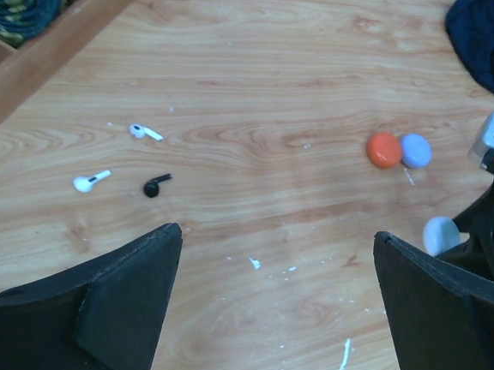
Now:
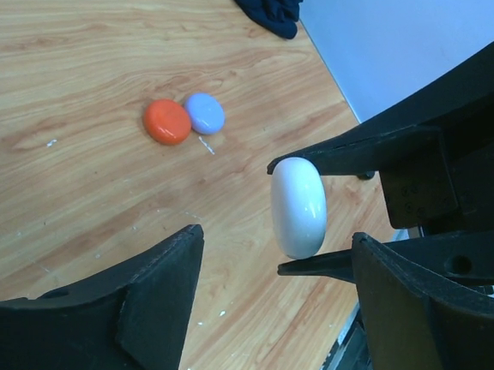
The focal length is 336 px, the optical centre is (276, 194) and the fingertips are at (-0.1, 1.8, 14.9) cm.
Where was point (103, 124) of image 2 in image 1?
[339, 142]
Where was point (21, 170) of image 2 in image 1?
[286, 158]
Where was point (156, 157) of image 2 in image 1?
[368, 174]
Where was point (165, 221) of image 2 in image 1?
[362, 222]
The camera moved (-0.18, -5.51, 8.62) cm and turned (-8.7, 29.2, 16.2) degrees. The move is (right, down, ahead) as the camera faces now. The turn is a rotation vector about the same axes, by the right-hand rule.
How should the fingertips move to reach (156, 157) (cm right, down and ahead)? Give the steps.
In image 1: (368, 174)
Lens distortion: small
With the camera's turn undone = (368, 174) rotated by (8.7, -29.2, -16.2) degrees = (178, 121)
Shift in y = 121 − 157 = -36 px
Pixels from centre = 121 − 194 = -73 px
Depth = (focal length × move down − pixels from centre × move ahead) / shift = (336 × (-5.51) − (-73) × 8.62) / (-36) = (-1851.36 − (-629.26)) / (-36) = -1222.1 / (-36) = 33.9 cm
Right of the camera = (x − centre x) × depth / focal length = (156 − 276) × 33.9 / 336 = -12.1 cm
Down from the camera = (y − centre y) × depth / focal length = (157 − 194) × 33.9 / 336 = -3.7 cm
From the fingertips = (right, down, depth) − fingertips = (-12.1, -3.7, 33.9) − (-0.1, 1.8, 14.9) = (-12.0, -5.5, 19.0) cm
If I closed now, would that point be between the fingertips? no
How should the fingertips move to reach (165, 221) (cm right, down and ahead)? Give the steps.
In image 1: (362, 222)
Lens distortion: small
With the camera's turn undone = (362, 222) rotated by (8.7, -29.2, -16.2) degrees = (186, 170)
Shift in y = 170 − 221 = -51 px
Pixels from centre = 170 − 194 = -24 px
Depth = (focal length × move down − pixels from centre × move ahead) / shift = (336 × (-5.51) − (-24) × 8.62) / (-51) = (-1851.36 − (-206.88)) / (-51) = -1644.48 / (-51) = 32.2 cm
Right of the camera = (x − centre x) × depth / focal length = (165 − 276) × 32.2 / 336 = -10.6 cm
Down from the camera = (y − centre y) × depth / focal length = (221 − 194) × 32.2 / 336 = 2.6 cm
From the fingertips = (right, down, depth) − fingertips = (-10.6, 2.6, 32.2) − (-0.1, 1.8, 14.9) = (-10.5, 0.8, 17.3) cm
If I closed now, would that point be between the fingertips? no
